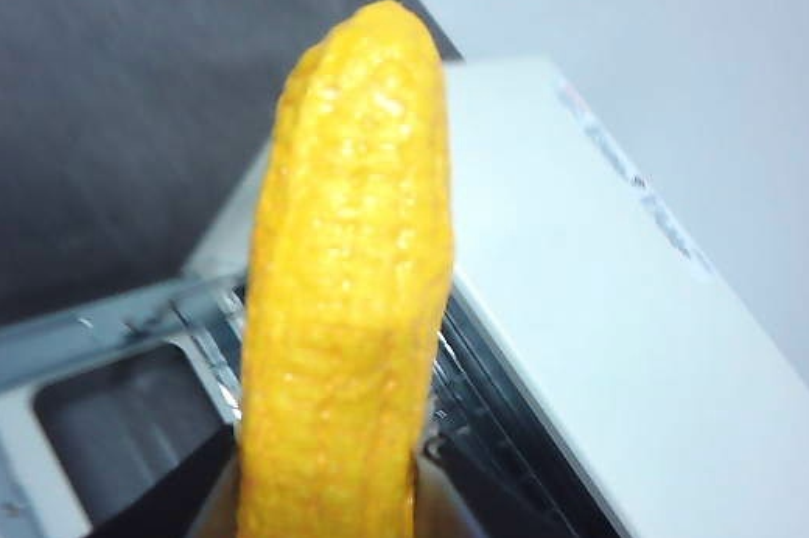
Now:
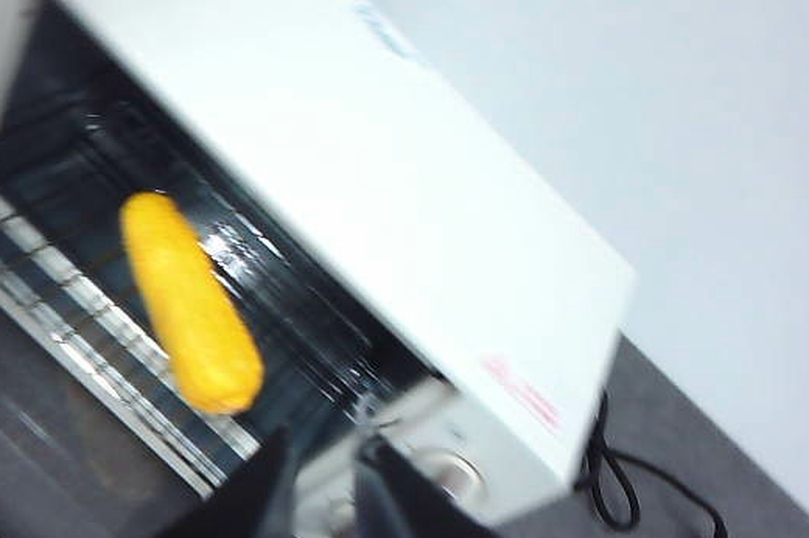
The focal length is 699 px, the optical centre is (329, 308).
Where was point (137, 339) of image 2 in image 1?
hidden
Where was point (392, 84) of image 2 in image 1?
[675, 284]
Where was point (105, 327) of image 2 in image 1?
hidden
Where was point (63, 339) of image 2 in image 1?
hidden
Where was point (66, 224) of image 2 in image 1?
hidden
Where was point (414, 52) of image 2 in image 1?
[697, 249]
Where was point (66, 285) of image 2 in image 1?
hidden
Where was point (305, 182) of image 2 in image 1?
[584, 390]
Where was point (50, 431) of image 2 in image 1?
out of view
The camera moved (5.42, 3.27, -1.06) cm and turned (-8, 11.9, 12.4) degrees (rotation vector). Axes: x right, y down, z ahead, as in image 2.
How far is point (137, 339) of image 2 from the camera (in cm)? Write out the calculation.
Same point in image 1: hidden, so can't triangulate
Depth ~ 39.9 cm
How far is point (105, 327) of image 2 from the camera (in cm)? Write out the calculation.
Same point in image 1: hidden, so can't triangulate
Depth ~ 39.9 cm
